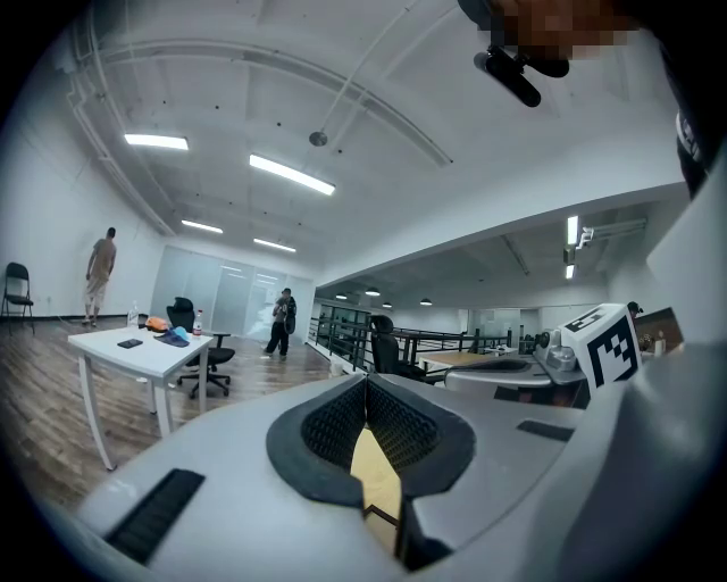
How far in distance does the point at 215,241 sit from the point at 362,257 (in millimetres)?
5019

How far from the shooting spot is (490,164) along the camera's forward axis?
148.8 centimetres

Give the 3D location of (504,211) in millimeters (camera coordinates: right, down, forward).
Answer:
(1396, -789, 1351)

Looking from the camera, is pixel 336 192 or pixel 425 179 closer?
pixel 425 179

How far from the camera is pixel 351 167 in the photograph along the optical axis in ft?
8.76

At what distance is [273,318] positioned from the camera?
17.098 feet

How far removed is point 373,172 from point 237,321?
17.942ft

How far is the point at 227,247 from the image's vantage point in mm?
4688

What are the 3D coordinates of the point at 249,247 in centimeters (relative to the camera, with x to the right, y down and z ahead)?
(-390.7, -147.0, 506.6)

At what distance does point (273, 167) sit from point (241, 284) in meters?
4.36

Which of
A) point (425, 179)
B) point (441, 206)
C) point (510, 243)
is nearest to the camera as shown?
point (441, 206)

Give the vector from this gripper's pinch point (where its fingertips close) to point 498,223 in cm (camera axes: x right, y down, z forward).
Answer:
(132.0, -72.9, 129.5)

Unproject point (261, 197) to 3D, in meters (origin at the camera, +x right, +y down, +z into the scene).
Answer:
(-2.598, -2.354, 3.626)

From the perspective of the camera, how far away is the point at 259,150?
225.8 cm

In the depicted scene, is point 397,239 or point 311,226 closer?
point 397,239

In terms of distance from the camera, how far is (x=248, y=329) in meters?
4.74

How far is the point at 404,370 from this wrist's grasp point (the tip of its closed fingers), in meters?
1.45

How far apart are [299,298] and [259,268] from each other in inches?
66.55

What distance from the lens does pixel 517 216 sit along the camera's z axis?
124.1 centimetres

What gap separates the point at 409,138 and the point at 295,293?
17.778 ft

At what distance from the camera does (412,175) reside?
103.75 inches

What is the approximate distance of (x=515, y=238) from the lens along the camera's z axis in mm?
3383

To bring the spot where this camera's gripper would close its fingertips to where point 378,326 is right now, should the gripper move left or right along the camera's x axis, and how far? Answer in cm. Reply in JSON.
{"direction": "right", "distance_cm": 9.9}

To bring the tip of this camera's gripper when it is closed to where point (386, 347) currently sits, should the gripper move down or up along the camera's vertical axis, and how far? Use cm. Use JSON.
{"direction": "down", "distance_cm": 38.3}

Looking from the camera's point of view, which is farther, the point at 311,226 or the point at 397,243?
the point at 311,226

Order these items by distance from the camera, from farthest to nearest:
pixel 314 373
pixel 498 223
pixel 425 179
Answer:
pixel 314 373 > pixel 425 179 > pixel 498 223

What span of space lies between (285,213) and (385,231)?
120.96 inches
